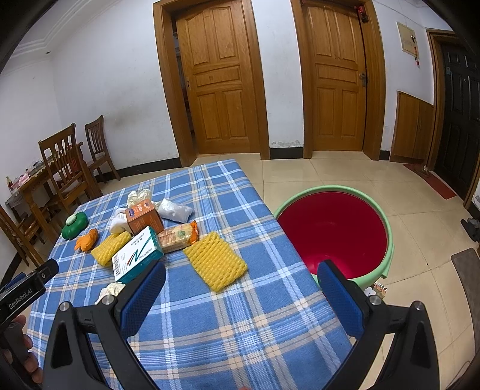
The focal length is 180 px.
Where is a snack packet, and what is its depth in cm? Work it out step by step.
Pixel: (178, 236)
Opposite edges: (176, 225), (182, 249)
Apparent span = √((182 − 176)² + (249 − 225)²) = 25 px
Physical span ≈ 3.8 cm
Distance from the camera = focal length × physical span / apparent span = 180 × 3.8 / 25 = 27.4 cm
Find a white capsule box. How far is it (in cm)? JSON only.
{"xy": [136, 254], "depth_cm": 22.1}
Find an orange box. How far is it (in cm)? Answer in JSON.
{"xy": [144, 216], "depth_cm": 24.7}
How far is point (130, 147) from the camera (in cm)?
187.2
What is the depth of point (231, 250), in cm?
23.8
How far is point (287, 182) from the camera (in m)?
1.468
